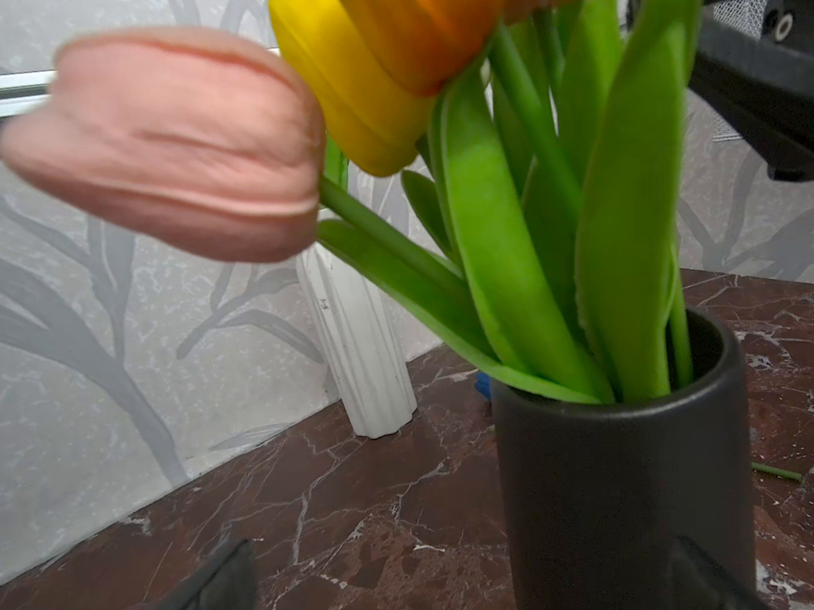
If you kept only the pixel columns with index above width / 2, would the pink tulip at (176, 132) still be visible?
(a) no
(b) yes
a
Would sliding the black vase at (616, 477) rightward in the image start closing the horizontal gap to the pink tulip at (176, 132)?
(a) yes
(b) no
b
